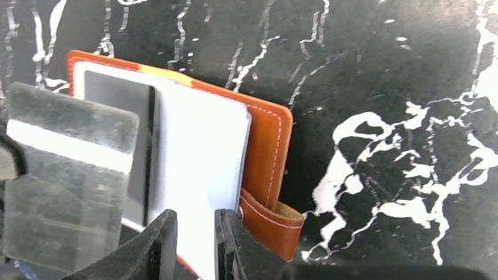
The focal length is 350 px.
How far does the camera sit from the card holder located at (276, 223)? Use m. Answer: Around 0.138 m.
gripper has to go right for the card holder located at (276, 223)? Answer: yes
